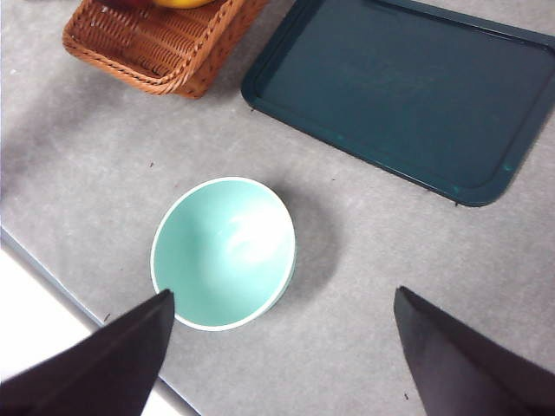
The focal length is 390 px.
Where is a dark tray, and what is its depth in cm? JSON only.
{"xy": [403, 96], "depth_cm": 35.5}
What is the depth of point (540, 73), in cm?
32.4
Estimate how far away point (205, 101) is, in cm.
42.5
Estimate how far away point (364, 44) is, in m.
0.385
